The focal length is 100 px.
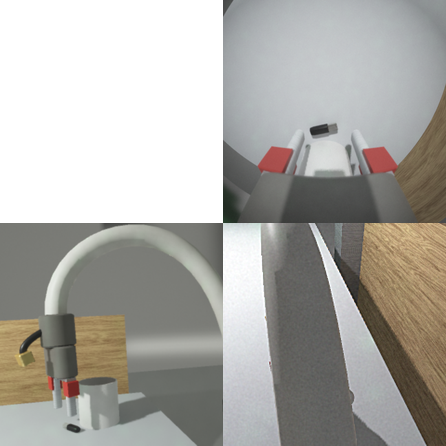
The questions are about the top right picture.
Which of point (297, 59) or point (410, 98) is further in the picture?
point (410, 98)

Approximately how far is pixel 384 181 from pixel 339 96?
128 mm

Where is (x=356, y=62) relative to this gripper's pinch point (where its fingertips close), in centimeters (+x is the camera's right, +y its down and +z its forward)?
(4.1, -10.3, 1.0)

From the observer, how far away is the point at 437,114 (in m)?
0.32

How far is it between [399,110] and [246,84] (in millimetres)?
289

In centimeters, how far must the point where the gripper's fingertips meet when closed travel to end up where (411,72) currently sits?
18.6

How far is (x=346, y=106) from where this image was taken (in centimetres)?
15.6

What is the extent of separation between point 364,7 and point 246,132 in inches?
13.53

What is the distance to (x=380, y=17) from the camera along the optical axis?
0.11 m

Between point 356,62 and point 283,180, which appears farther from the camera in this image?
point 356,62

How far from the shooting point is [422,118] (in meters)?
0.18

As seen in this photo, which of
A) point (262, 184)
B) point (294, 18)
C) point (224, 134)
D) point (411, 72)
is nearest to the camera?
point (262, 184)

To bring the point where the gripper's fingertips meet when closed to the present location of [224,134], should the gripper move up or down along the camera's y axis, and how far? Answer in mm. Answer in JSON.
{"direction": "down", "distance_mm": 39}

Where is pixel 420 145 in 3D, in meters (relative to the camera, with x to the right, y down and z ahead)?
(0.445, 0.175, 0.364)

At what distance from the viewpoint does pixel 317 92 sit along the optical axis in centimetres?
14.7

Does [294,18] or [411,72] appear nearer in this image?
[294,18]

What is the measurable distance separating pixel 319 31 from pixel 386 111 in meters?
0.17

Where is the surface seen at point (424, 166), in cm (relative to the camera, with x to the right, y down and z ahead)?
(42.3, 25.4, 28.6)

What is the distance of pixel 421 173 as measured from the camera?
0.28 m

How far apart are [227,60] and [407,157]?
0.78 meters

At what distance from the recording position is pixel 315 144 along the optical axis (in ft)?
0.55

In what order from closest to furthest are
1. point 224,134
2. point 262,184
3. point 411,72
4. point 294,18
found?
point 262,184 < point 294,18 < point 411,72 < point 224,134

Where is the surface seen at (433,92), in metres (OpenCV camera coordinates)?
(0.237, -0.044, 0.157)

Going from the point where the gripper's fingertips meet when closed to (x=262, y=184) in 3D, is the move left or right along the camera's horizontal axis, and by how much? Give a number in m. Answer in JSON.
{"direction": "left", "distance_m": 0.026}

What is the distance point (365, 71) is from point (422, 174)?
51.9 centimetres

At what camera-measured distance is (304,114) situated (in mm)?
157

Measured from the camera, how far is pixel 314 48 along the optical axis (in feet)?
0.41
